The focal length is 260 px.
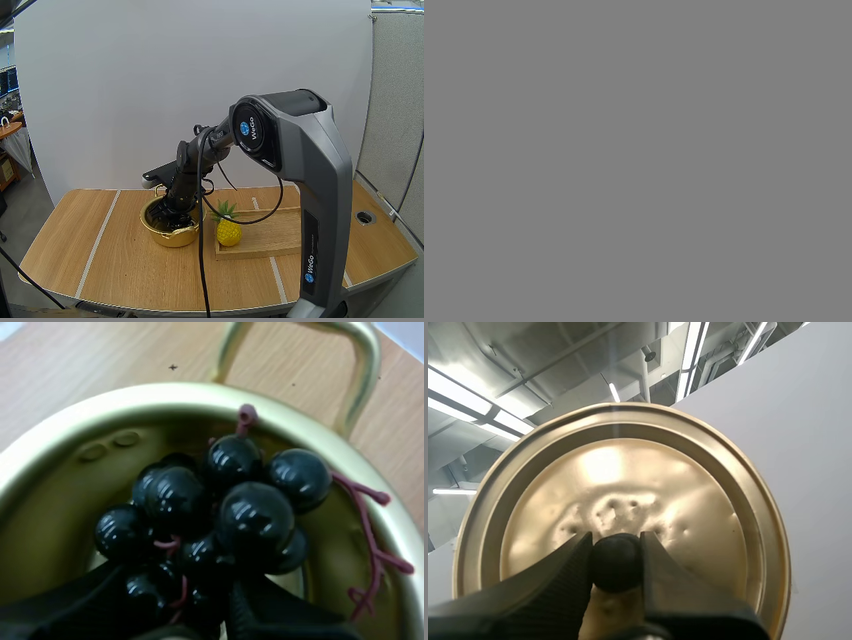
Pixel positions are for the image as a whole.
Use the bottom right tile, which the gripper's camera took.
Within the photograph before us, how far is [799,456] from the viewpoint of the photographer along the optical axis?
0.466 metres

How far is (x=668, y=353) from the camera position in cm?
293.9

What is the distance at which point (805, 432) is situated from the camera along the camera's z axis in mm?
481

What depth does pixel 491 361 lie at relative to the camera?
1.786 metres

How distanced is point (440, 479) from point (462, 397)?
2420mm

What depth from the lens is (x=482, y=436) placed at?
2.417m

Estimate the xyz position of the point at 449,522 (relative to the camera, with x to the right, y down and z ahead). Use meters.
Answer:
(-2.116, 0.457, 2.763)

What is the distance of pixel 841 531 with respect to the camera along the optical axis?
15.73 inches

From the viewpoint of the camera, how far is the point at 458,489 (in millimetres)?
2866

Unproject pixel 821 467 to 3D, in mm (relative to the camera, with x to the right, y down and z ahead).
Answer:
(311, -23, 448)

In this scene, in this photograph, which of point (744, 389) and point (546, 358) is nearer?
point (744, 389)

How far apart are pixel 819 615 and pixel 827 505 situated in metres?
0.170

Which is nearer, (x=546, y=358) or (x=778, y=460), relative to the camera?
(x=778, y=460)

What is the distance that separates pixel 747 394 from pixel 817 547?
1.072ft

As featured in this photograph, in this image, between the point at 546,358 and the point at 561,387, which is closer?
the point at 546,358

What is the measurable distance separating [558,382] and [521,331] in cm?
56.1

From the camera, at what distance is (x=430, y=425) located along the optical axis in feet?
6.698

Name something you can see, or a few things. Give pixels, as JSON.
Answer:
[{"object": "golden lid", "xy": [628, 468]}]
